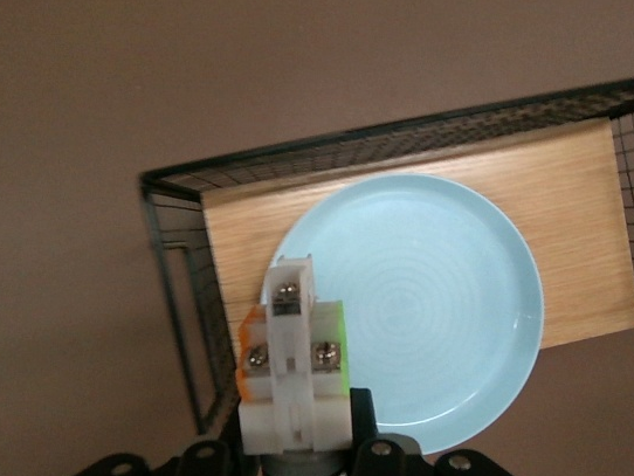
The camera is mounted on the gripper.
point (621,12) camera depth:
46.5 centimetres
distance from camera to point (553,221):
30.9 centimetres
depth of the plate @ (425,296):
30.5 centimetres
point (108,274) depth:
45.7 centimetres
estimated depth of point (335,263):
30.0 centimetres
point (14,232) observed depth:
45.2 centimetres
